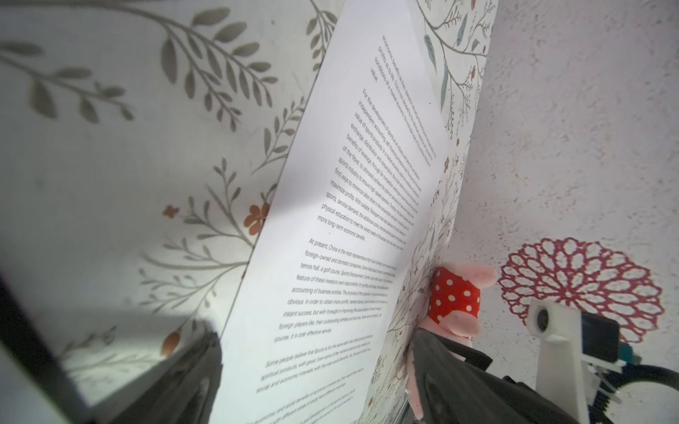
fingers to the pink plush toy at pixel 451,320 forward along the approach axis: 151mm
left or right from the jaws to the pink plush toy at pixel 451,320: Right
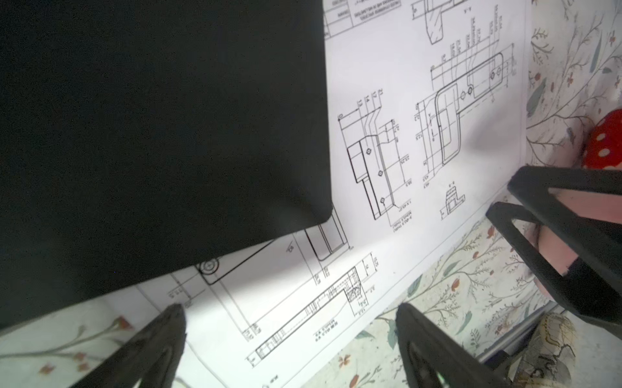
fingers to the drawing sheet at pixel 426,63 forward along the approach axis: 78mm
left or right from the jaws to the drawing sheet at pixel 426,63: Right
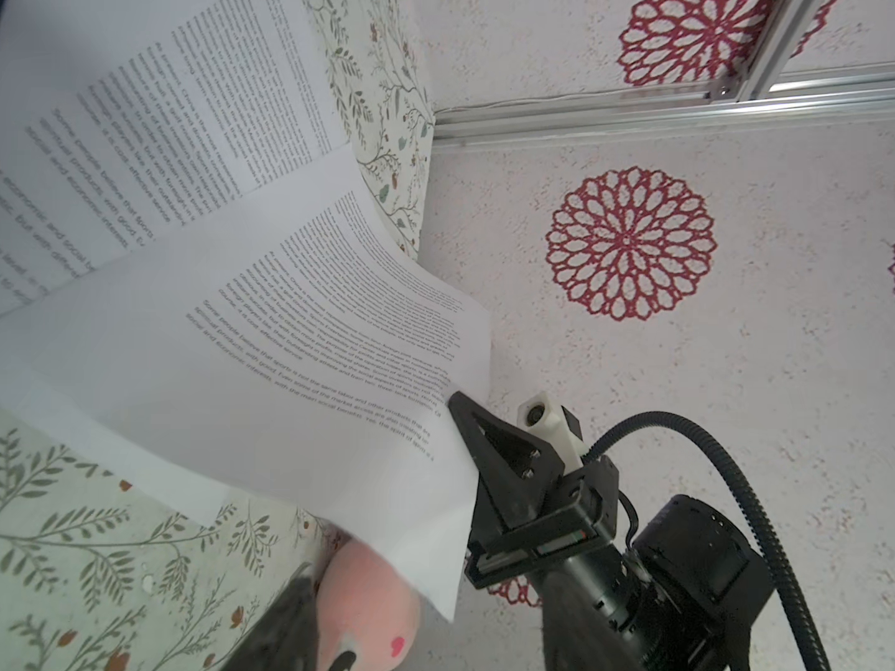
fingers to the pink plush toy at pixel 367,604 forward along the approach axis: 144mm
left or right from the jaws to the pink plush toy at pixel 367,604: Left
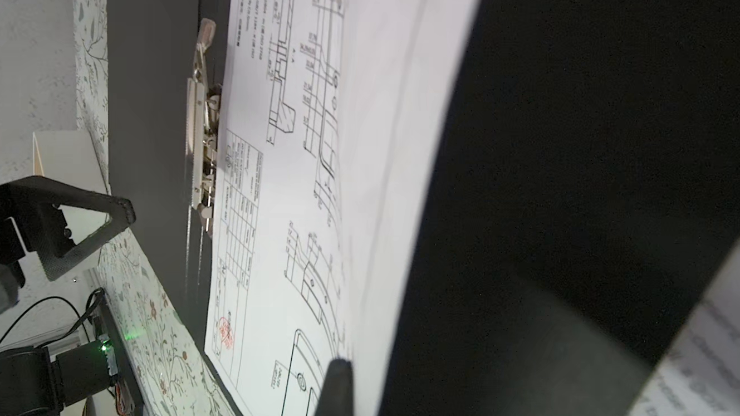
fingers to the metal clip at pixel 204,97 forward along the approach axis: 133mm
left or right from the jaws to the drawing sheet at pixel 300,148: Left
